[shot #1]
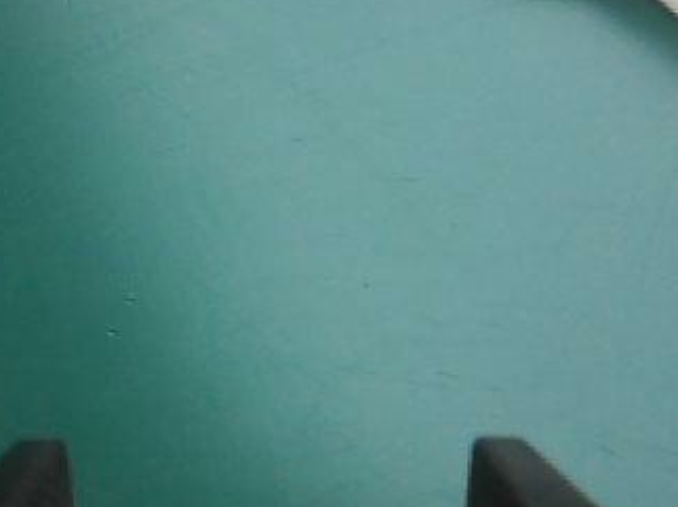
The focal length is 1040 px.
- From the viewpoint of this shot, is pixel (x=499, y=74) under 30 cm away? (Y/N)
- N.
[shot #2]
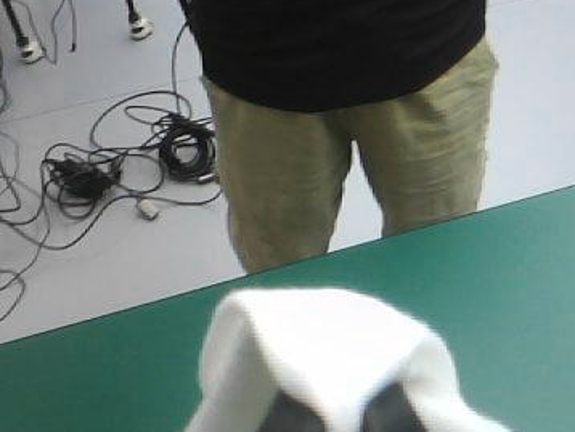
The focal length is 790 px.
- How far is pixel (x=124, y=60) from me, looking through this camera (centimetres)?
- 259.9 cm.
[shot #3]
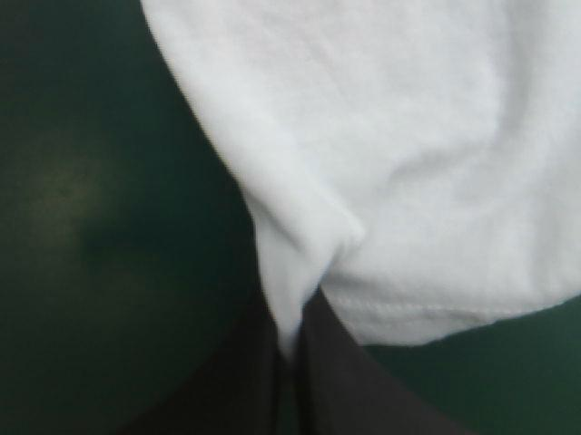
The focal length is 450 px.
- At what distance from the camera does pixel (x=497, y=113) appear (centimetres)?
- 12.0 cm.
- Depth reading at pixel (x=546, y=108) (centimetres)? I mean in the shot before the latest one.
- 204.9 cm.
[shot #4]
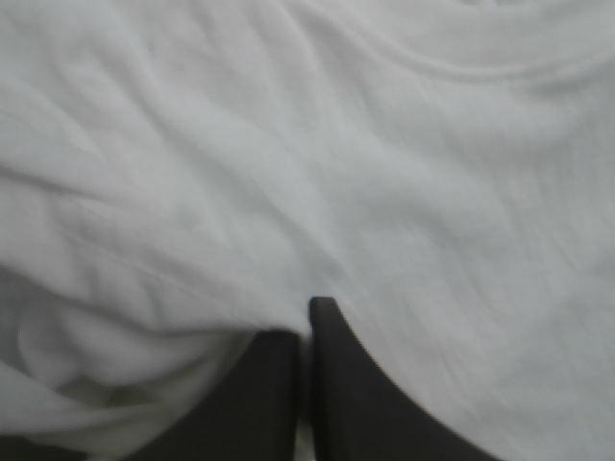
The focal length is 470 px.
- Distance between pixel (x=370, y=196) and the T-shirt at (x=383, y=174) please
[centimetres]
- 0.8 cm.
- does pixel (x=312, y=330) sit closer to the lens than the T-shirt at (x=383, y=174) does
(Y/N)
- Y.
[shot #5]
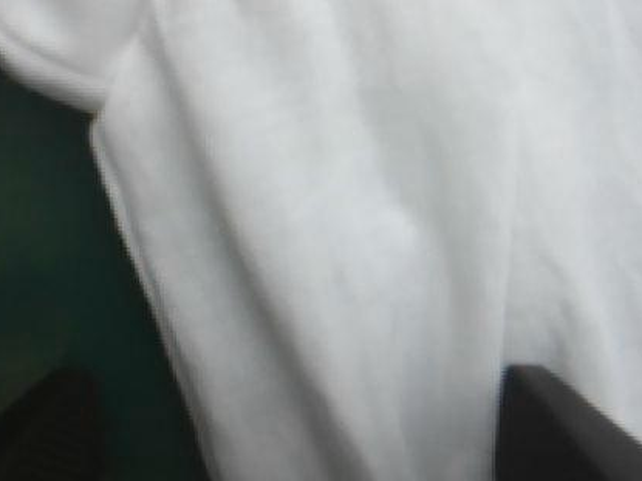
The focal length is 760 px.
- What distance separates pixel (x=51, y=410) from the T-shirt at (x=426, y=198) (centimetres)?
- 5.9 cm.
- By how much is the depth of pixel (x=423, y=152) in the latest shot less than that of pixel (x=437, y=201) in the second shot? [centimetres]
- 85.7 cm.
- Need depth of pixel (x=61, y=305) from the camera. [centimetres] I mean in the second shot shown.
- 192.0 cm.
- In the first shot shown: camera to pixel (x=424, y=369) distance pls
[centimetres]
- 37.9 cm.
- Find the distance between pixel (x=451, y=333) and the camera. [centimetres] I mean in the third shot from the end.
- 12.4 cm.
